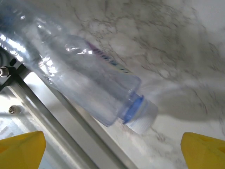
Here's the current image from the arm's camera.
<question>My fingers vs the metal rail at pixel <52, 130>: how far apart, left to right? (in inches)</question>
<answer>left by 3.1 in</answer>
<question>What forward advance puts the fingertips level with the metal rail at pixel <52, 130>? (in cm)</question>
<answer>6.7 cm</answer>
